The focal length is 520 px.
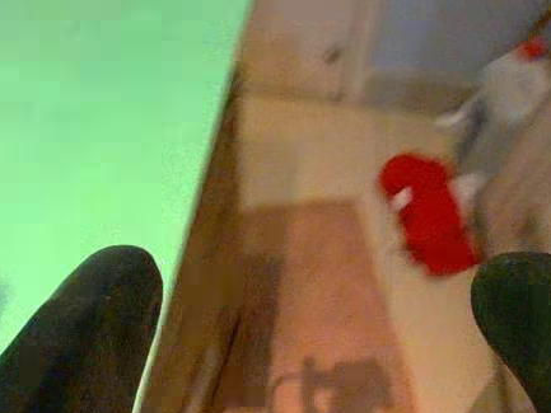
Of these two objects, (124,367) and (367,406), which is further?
(367,406)

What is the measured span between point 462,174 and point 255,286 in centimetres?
44.0

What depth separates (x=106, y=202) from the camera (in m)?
0.296

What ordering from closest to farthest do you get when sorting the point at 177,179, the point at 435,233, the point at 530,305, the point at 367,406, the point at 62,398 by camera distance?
the point at 62,398, the point at 530,305, the point at 177,179, the point at 367,406, the point at 435,233

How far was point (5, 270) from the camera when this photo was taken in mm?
265

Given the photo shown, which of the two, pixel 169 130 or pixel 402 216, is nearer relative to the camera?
pixel 169 130

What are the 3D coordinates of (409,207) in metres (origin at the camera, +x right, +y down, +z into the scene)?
(0.245, 0.004, 0.943)

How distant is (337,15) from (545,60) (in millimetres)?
373

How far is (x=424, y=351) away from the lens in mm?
829

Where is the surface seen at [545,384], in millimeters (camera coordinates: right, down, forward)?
(44, 29, 81)

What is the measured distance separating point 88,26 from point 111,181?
15.9 cm

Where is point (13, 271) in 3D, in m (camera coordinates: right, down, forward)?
(-0.136, 0.034, 0.265)

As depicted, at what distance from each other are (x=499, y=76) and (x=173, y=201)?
2.520ft

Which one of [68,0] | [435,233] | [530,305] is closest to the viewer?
[530,305]

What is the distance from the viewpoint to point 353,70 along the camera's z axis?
41.79 inches

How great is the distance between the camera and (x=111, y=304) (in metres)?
0.078

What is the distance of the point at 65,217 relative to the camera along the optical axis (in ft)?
0.944

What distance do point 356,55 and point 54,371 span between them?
3.407ft

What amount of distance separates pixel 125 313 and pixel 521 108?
2.905ft

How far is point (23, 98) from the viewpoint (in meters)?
0.344

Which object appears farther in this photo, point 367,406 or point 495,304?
point 367,406

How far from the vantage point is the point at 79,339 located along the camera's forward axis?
0.222 ft

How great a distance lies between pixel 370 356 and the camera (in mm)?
822
